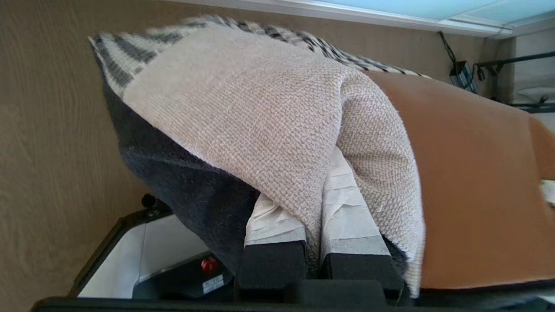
Depth check: which is nearer the camera, the spot at (76, 214) or the spot at (335, 34)? -> The spot at (76, 214), by the look of it.
From the camera, how far is the spot at (67, 102)? -> 60.1 cm, roughly.
Quick one: depth of the spot at (59, 151)? -> 59.9 cm from the camera.
How far away from the viewer does the spot at (60, 62) sit? -> Depth: 59.0 cm.
